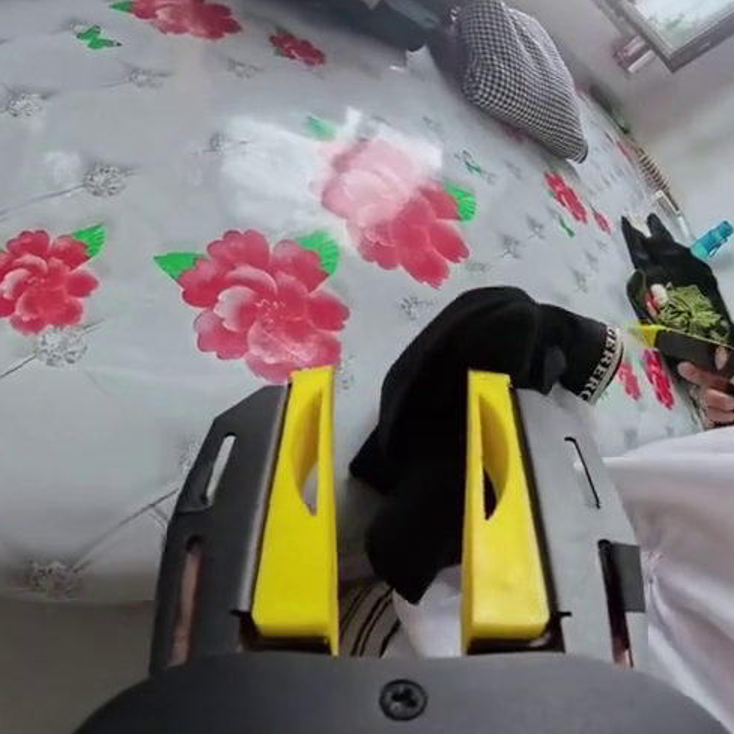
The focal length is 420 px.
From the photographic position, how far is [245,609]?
63mm

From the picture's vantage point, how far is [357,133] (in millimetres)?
436

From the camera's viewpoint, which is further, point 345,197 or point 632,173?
point 632,173

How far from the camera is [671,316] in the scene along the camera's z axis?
739 mm

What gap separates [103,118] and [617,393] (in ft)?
2.26

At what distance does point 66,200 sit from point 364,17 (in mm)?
536

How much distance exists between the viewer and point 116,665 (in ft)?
0.59

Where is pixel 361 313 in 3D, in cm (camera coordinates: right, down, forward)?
(-0.5, -4.3, 34.2)

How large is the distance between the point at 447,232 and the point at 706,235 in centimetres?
161.2

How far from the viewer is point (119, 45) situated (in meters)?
0.30

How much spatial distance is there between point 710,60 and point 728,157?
0.51 m

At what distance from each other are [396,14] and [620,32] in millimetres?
1681

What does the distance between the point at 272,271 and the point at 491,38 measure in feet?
2.07

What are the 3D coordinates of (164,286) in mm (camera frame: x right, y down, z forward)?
(-135, -53, 263)

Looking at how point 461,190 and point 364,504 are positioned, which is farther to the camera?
point 461,190

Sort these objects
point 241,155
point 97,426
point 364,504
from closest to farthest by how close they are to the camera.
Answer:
1. point 97,426
2. point 364,504
3. point 241,155

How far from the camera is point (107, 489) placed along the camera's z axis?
20.1cm

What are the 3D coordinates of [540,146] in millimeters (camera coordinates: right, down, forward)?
(359, -472, 780)

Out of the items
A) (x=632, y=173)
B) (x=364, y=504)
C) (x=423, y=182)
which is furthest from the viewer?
(x=632, y=173)

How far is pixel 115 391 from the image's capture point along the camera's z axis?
0.22 metres

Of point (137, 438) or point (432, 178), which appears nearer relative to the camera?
point (137, 438)

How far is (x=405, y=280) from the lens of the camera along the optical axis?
15.09 inches

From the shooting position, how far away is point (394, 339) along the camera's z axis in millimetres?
349
